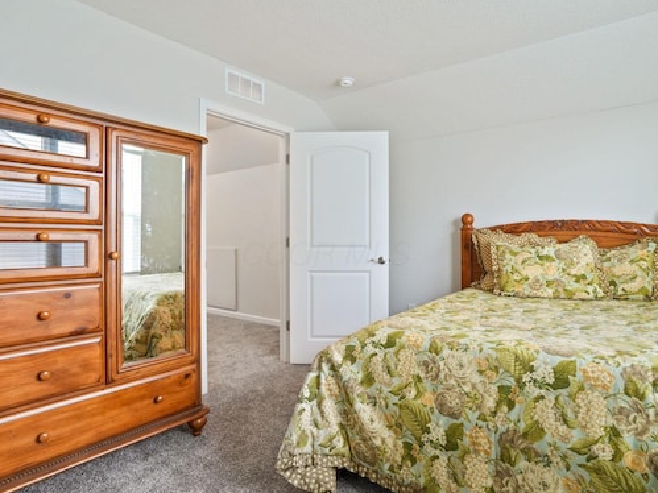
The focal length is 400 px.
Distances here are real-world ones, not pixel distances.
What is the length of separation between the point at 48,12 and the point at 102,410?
1.97 metres

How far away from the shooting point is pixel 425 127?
3.63m

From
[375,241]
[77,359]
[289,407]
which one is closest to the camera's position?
[77,359]

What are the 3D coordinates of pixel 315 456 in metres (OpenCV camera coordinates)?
(-0.05, 0.84, 1.59)

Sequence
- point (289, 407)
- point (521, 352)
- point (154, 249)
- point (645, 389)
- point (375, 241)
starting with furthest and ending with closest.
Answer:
point (375, 241) → point (289, 407) → point (154, 249) → point (521, 352) → point (645, 389)

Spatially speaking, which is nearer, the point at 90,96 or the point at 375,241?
the point at 90,96

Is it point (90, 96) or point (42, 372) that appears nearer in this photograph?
point (42, 372)

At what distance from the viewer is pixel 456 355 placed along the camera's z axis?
145 centimetres

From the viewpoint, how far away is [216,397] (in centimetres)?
269

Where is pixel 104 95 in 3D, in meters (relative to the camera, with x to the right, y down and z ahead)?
(-1.25, -0.84, 2.25)

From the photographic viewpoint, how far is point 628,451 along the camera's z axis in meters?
1.14

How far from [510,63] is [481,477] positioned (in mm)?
2601

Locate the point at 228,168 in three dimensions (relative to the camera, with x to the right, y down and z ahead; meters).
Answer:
(-1.32, -1.03, 5.31)

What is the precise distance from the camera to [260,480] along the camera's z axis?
1.77 metres

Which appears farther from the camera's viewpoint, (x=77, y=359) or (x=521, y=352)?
(x=77, y=359)

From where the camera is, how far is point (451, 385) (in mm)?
1436

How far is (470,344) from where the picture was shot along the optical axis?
1456 mm

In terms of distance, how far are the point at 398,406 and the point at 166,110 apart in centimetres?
221

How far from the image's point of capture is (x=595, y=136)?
3.00 meters

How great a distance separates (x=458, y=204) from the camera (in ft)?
11.8

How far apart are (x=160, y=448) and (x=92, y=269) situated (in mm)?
975

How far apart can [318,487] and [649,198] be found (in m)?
2.90

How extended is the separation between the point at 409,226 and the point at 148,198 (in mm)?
2489
